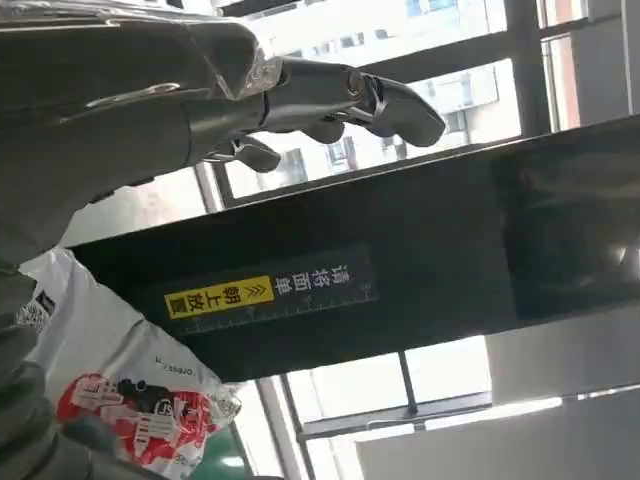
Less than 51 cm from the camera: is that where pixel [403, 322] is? yes
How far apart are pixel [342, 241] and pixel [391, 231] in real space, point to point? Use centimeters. 3.9 cm
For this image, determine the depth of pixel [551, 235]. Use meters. 0.317 m
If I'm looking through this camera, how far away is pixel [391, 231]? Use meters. 0.329 m
